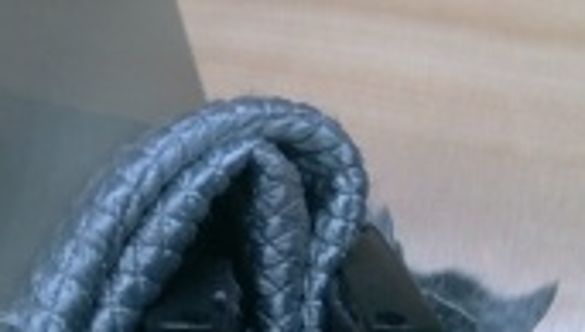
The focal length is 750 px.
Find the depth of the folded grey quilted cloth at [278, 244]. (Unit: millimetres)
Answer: It's roughly 94mm from the lens.
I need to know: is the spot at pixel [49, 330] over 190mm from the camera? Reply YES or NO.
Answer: NO.
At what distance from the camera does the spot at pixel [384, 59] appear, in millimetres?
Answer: The depth is 160mm.
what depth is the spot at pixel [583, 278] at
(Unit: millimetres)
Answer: Approximately 130mm.
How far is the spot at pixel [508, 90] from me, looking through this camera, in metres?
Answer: Looks like 0.152m.
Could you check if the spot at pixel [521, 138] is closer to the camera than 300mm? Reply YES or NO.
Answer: YES.
